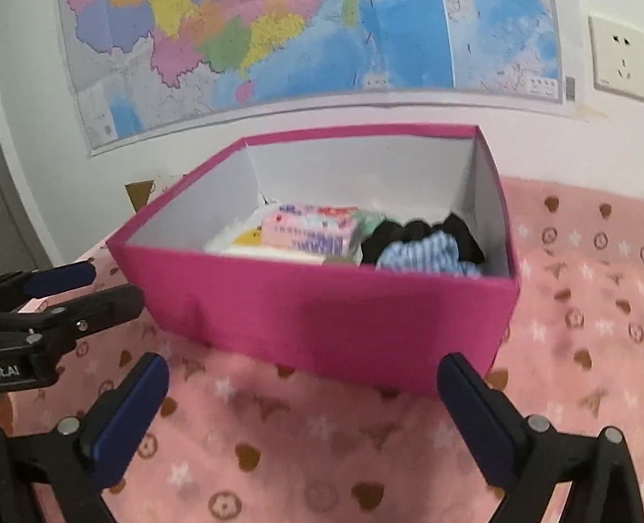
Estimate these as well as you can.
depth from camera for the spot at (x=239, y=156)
0.389m
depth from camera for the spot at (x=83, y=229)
0.849m
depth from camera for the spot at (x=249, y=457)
0.173m
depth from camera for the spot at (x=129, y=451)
0.062m
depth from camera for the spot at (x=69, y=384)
0.226m
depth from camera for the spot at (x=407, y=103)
0.332m
